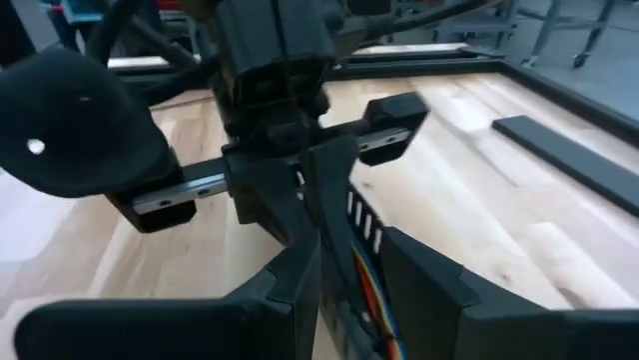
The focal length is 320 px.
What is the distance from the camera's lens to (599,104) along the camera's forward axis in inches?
16.28

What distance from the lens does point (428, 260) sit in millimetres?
78

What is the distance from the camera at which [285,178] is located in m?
0.17

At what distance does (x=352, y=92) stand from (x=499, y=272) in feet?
1.09

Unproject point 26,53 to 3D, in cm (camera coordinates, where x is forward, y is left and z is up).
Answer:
(42.0, 38.5, 16.6)

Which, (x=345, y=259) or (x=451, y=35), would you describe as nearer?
(x=345, y=259)

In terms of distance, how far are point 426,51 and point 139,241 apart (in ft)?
1.87

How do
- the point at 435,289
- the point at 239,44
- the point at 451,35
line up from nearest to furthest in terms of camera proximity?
the point at 435,289
the point at 239,44
the point at 451,35

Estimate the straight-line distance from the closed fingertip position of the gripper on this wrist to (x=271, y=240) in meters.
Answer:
0.15

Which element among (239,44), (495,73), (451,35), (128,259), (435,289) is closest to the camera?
(435,289)

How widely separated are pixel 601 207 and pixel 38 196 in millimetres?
504

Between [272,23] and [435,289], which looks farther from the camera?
[272,23]

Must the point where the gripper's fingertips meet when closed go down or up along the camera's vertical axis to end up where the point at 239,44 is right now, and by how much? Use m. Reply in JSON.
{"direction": "up", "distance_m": 0.077}

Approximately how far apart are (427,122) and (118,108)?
1.153 feet

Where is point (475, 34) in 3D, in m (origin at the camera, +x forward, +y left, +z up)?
(3.343, -1.614, 1.519)

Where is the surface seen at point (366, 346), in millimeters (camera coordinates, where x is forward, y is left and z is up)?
(154, -22, -79)

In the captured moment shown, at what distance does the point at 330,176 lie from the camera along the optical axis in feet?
0.57

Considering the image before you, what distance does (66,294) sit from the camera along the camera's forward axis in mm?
211

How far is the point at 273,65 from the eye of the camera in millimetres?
141

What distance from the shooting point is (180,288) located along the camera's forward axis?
215 mm

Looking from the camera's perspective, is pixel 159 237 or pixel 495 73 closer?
pixel 159 237

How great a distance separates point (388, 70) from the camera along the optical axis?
53.1 cm

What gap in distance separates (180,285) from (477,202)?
250 millimetres

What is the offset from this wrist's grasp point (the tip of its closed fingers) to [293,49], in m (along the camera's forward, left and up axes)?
(0.031, 0.023, 0.075)

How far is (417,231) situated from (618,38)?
4970mm

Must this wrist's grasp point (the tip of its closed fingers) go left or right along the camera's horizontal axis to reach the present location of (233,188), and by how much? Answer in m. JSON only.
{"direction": "left", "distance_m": 0.056}

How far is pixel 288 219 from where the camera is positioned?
6.47 inches
